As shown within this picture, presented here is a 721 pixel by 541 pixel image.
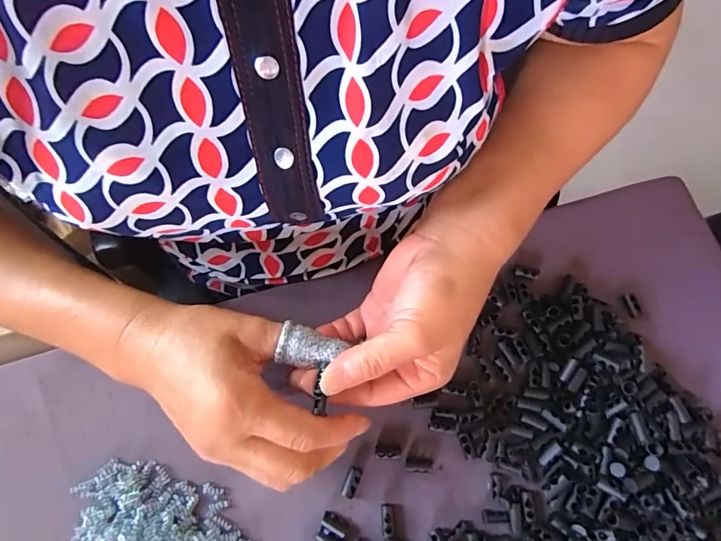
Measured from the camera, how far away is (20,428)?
0.308m

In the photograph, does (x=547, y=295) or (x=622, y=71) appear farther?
(x=547, y=295)

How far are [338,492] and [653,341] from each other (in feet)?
0.831

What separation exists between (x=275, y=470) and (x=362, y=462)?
0.281ft

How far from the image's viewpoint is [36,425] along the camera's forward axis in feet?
1.013

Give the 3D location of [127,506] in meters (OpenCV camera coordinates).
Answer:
(-0.153, 0.155, 0.285)

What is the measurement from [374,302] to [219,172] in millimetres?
128

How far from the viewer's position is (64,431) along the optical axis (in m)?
0.310

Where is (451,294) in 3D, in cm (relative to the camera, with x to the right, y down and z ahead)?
(4.8, 1.3, 23.0)

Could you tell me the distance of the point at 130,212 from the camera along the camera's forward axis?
0.768ft

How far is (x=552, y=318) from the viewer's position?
31.2cm

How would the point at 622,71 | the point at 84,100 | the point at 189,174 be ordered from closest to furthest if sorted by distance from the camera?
1. the point at 84,100
2. the point at 189,174
3. the point at 622,71

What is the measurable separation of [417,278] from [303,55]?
4.85 inches

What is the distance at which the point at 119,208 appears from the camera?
230 millimetres

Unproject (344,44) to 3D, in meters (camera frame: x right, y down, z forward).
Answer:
(-0.007, -0.099, 0.190)

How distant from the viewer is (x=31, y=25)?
0.169 meters

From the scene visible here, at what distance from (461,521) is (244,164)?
0.856 feet

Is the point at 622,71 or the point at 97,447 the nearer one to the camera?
the point at 622,71

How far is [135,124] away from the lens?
20.2cm

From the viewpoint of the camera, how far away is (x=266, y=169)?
0.734 ft

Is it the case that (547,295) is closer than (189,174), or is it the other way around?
(189,174)

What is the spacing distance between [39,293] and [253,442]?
0.525ft

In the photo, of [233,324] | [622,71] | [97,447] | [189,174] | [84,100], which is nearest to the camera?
[84,100]
